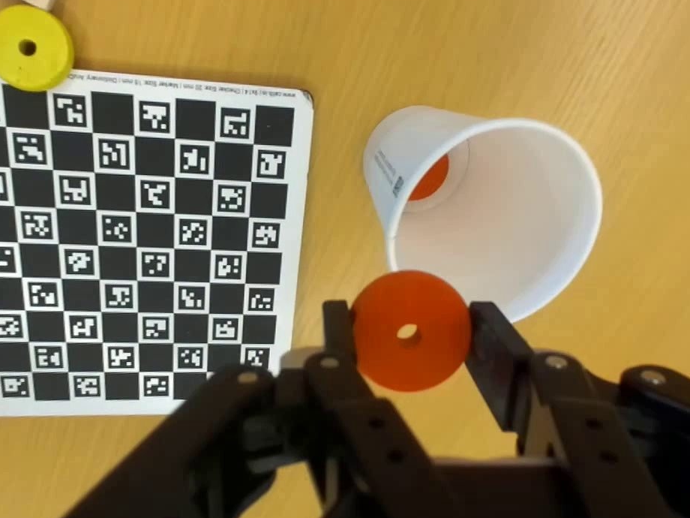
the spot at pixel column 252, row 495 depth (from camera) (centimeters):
11.5
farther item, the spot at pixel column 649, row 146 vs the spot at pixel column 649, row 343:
spot at pixel column 649, row 343
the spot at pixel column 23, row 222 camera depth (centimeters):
27.6
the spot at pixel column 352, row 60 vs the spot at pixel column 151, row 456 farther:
spot at pixel column 352, row 60
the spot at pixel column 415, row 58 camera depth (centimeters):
29.1
